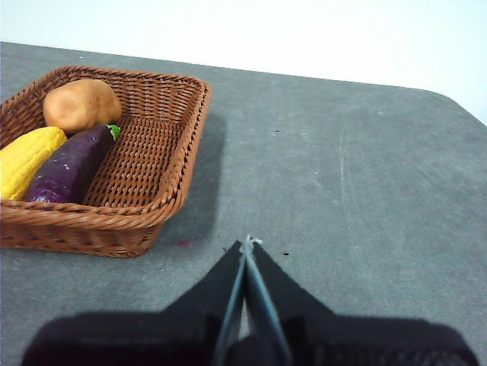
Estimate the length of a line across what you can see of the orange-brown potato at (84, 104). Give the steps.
True size ~ 8.2 cm
Endpoints: (43, 115), (116, 96)
Apparent size = sqrt((116 - 43)**2 + (115 - 96)**2) = 75 px
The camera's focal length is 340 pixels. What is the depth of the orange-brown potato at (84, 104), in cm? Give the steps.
Depth = focal length * true size / apparent size = 340 * 8.2 / 75 = 37.2 cm
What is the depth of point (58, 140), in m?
0.33
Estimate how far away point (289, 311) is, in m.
0.08
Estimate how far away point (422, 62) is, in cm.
70.5
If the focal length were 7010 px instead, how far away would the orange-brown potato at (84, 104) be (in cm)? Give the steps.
Depth = focal length * true size / apparent size = 7010 * 8.2 / 75 = 766.4 cm
